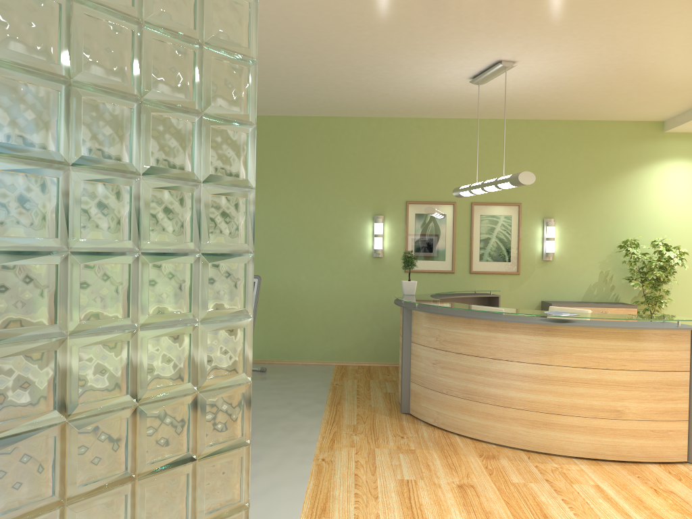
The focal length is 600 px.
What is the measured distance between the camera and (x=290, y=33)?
522 cm

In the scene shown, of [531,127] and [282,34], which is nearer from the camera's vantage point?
[282,34]

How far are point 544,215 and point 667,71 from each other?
268 cm

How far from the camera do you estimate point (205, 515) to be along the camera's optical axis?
1.76 meters

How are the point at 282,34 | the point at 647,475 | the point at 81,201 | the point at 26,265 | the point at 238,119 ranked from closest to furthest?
the point at 26,265, the point at 81,201, the point at 238,119, the point at 647,475, the point at 282,34

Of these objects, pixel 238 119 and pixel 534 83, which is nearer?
pixel 238 119

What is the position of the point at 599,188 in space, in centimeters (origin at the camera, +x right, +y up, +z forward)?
(353, 99, 835)

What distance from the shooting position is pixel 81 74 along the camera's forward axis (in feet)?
4.67

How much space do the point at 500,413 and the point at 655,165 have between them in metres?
5.16

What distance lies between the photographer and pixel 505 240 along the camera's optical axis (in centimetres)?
838

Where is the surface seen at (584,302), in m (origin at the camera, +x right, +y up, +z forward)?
(3.28, -0.59, 8.23)

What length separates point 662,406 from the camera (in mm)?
4662

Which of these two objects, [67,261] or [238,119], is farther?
[238,119]

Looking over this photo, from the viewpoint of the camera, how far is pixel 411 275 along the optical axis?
842cm

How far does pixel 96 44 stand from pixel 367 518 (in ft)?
10.2

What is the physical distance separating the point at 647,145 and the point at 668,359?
4.67 metres

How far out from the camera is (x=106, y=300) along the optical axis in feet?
4.92

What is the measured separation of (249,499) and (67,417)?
69cm

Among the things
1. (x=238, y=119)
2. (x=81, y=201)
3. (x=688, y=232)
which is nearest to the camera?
(x=81, y=201)

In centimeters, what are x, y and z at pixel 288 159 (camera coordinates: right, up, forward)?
(-80, 140, 844)

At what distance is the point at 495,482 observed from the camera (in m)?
4.23

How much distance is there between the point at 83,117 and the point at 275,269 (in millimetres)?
7061

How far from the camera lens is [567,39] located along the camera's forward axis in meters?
5.24
